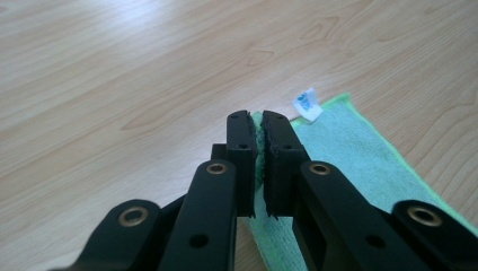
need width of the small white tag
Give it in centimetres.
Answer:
2.5 cm
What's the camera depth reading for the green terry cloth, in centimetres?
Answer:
21.1 cm
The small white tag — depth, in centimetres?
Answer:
22.3 cm
